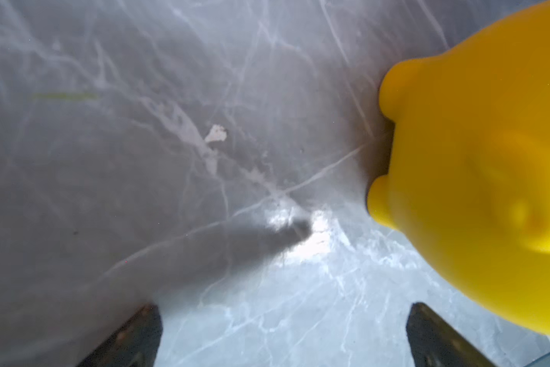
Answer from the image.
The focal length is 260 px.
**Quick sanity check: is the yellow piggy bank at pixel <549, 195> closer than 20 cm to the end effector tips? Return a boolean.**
true

